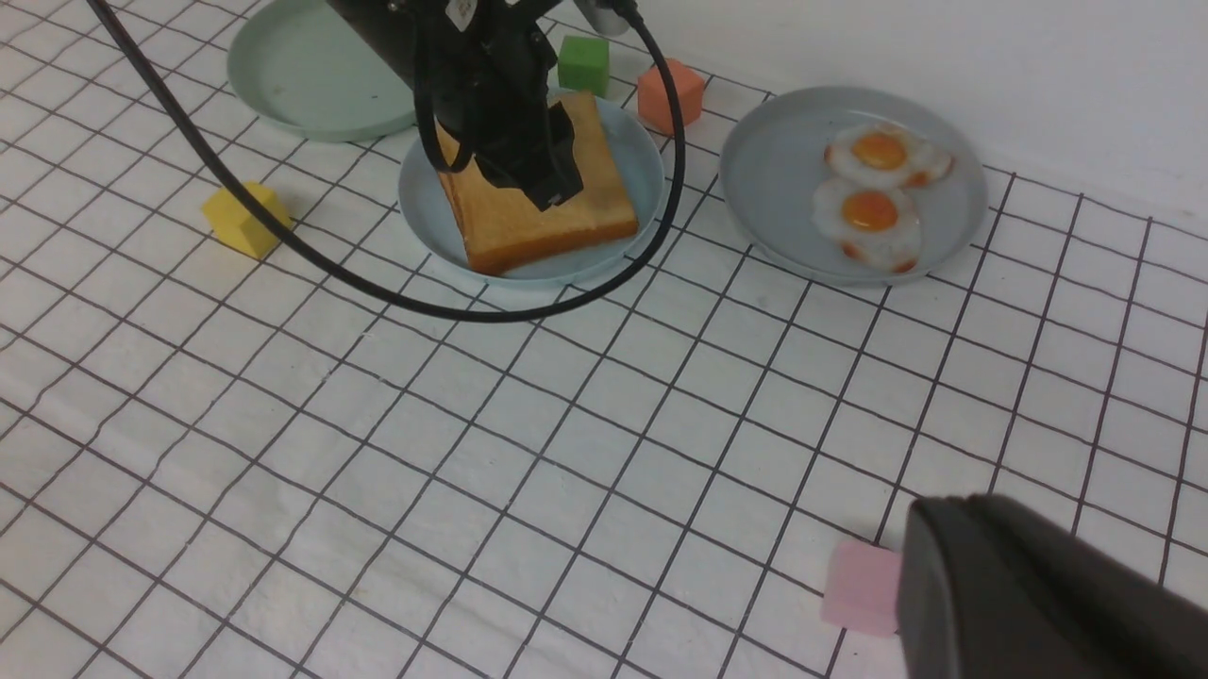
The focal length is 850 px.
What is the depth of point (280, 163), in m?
0.645
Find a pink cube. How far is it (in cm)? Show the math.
Position in the image: (865, 567)
Edges: (857, 631), (872, 546)
Size in pixels = √((872 − 857)² + (631 − 546)²) = 86 px
True size ≈ 4.6 cm
Distance = focal length × true size / size in pixels = 850 × 4.6 / 86 = 45.5 cm
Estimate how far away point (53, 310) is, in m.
0.571
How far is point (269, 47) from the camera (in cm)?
71.2
